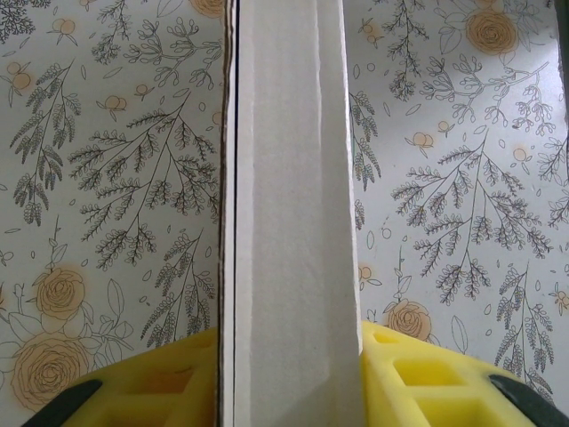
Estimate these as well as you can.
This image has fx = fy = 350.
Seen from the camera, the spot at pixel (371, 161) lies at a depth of 22 cm.
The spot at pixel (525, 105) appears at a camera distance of 24 cm.
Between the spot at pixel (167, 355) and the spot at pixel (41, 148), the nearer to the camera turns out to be the spot at pixel (167, 355).
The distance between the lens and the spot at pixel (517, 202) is 22 cm.
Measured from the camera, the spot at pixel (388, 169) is 22 cm away.
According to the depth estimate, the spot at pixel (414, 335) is 20 cm from the camera.
